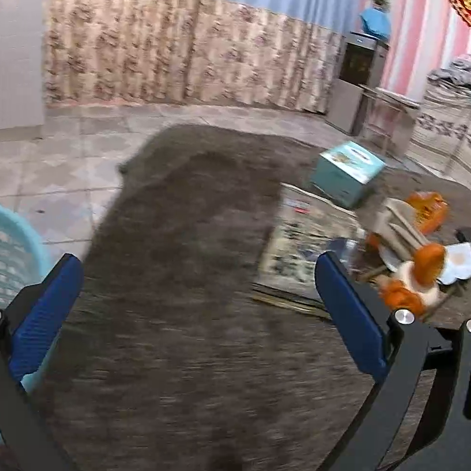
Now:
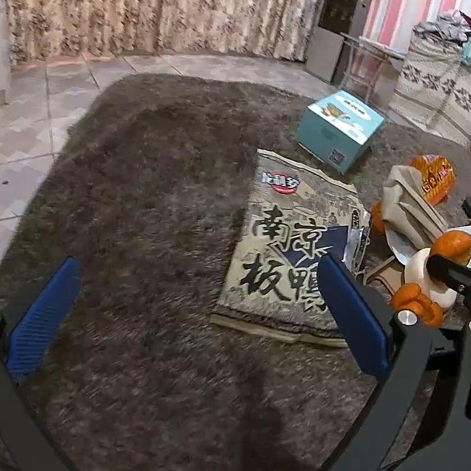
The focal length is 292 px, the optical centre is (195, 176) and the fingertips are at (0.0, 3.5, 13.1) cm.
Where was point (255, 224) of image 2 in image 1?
[280, 231]
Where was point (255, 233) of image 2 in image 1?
[280, 236]
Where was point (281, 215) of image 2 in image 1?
[299, 226]
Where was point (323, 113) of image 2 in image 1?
[333, 159]
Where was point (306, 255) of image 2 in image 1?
[314, 254]
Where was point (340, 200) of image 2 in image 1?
[342, 220]
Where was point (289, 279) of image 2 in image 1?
[303, 268]
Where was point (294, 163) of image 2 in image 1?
[308, 193]
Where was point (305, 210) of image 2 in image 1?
[316, 225]
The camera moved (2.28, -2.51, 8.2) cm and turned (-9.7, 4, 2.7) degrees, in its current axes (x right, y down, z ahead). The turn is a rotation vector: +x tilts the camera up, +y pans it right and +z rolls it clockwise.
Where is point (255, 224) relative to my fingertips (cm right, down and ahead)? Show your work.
Same point in image 1: (280, 231)
Lens distortion: small
Without the rotation = (280, 231) rotated by (9.7, -4, -2.7) degrees = (258, 177)
Disparity in y = 177 - 224 = -47 px
Pixels from centre = 177 - 176 = 1 px
Depth = (focal length · move down - pixels from centre · move ahead) / disparity = (292 · (-2.51) - 1 · 8.2) / (-47) = (-732.92 - 8.2) / (-47) = -741.12 / (-47) = 15.8 cm
Right of the camera = (x - centre x) · depth / focal length = (255 - 195) · 15.8 / 292 = 3.2 cm
Down from the camera = (y - centre y) · depth / focal length = (224 - 176) · 15.8 / 292 = 2.6 cm
Offset = (right, down, depth) - fingertips = (3.2, 2.6, 15.8) - (0.0, 3.5, 13.1) = (3.2, -0.9, 2.7) cm
Between the fingers? no
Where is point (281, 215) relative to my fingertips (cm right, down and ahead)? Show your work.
Same point in image 1: (299, 226)
Lens distortion: too large to triangulate
Depth by eye ≈ 17.2 cm
Right of the camera ≈ 5.3 cm
Down from the camera ≈ 2.4 cm
Offset = (right, down, depth) - fingertips = (5.3, 2.4, 17.2) - (0.0, 3.5, 13.1) = (5.3, -1.1, 4.1) cm
Between the fingers? no
